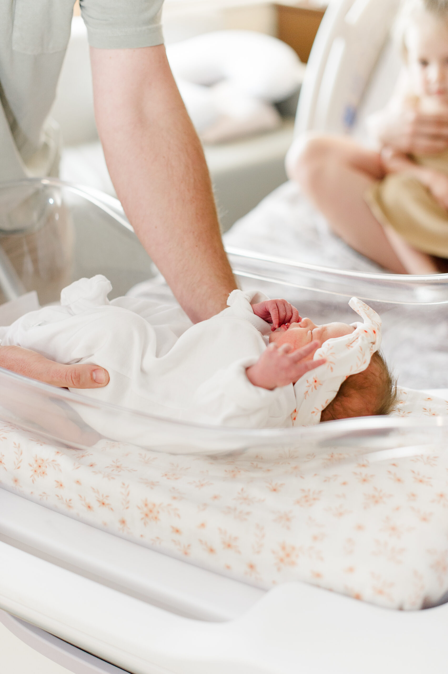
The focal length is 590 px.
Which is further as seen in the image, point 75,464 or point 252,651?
point 75,464

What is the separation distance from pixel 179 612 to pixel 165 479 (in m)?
0.12

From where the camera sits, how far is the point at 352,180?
1.62 metres

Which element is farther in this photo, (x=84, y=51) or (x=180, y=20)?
(x=180, y=20)

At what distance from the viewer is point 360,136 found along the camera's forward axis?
204 centimetres

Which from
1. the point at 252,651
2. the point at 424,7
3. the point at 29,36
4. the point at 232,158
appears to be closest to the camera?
the point at 252,651

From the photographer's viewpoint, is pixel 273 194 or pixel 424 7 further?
pixel 273 194

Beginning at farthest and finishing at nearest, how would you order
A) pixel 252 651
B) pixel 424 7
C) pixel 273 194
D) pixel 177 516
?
pixel 273 194, pixel 424 7, pixel 177 516, pixel 252 651

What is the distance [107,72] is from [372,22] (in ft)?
4.71

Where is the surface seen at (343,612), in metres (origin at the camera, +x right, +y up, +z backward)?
(0.09, -0.21, -0.44)

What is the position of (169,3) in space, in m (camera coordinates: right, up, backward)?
(-0.24, 1.47, -2.62)

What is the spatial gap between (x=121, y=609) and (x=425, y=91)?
1609mm

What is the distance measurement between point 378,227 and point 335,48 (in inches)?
29.4

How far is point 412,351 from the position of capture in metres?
0.93

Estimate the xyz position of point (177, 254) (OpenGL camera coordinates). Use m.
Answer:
(-0.06, 0.10, -0.75)

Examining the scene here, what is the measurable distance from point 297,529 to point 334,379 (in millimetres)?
167

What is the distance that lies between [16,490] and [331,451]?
0.33 m

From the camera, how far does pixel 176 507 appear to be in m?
0.53

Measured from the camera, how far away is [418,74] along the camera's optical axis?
64.8 inches

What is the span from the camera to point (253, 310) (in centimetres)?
67

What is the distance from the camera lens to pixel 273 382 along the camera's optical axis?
1.73 feet

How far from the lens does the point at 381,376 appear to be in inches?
25.5

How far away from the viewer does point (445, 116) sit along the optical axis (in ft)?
5.25
